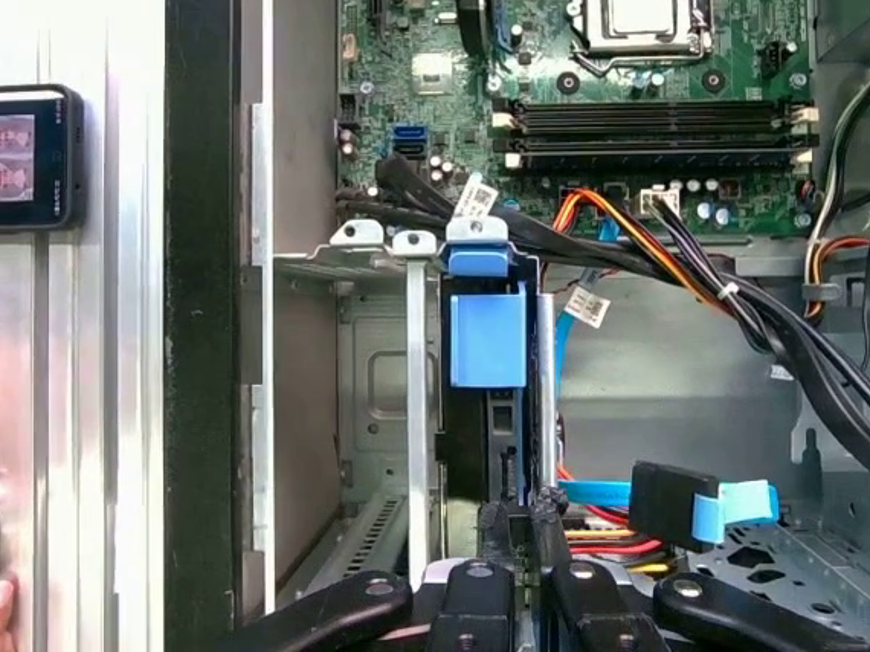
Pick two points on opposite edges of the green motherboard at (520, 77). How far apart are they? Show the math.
Real size ≈ 24.2 cm
Edges: (341, 77), (809, 77)
Size in pixels = 809 - 341 = 468 px
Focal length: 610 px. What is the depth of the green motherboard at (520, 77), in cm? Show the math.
Distance from the camera = focal length · real size / size in pixels = 610 · 24.2 / 468 = 31.5 cm
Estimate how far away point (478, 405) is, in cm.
17.4
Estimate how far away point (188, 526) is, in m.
0.15
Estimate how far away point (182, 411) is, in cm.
15.5
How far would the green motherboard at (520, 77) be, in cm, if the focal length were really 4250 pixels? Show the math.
Distance from the camera = focal length · real size / size in pixels = 4250 · 24.2 / 468 = 219.8 cm
